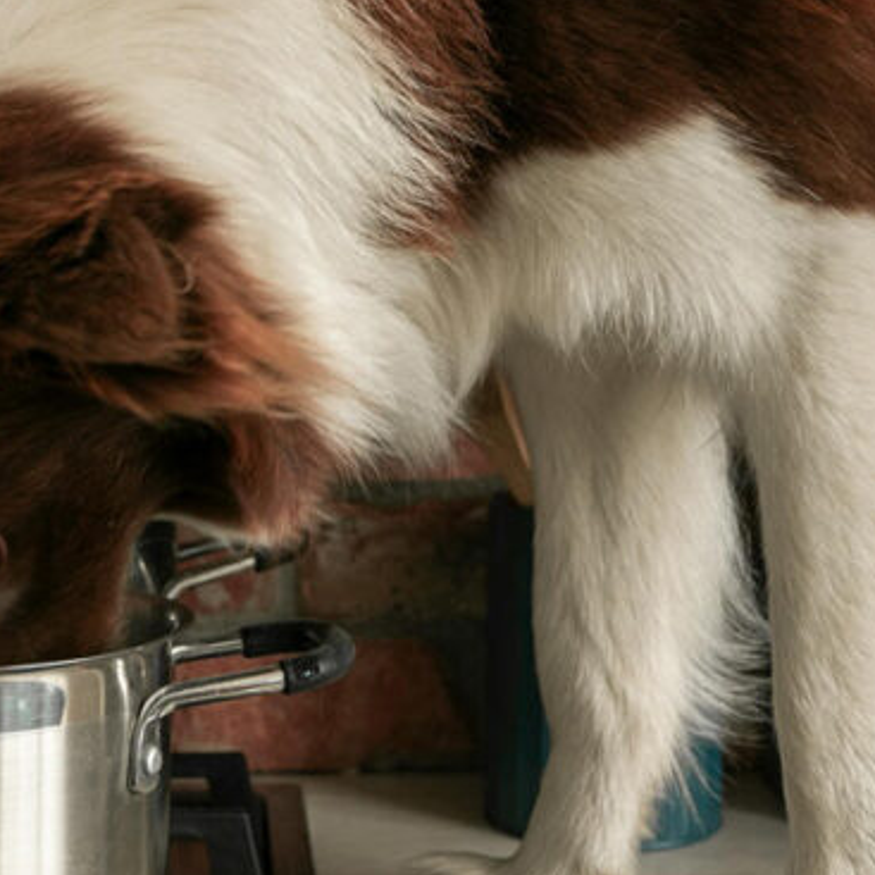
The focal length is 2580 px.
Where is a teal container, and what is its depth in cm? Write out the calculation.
Position in the image: (525, 704)
Endpoints: (487, 523), (654, 847)
Size in pixels = sqrt((654 - 487)^2 + (847 - 523)^2) = 365 px
True size ≈ 18.0 cm
Depth = focal length * true size / size in pixels = 2580 * 18.0 / 365 = 127.2 cm
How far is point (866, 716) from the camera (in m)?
1.013
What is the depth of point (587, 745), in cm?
116.0
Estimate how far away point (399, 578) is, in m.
1.366
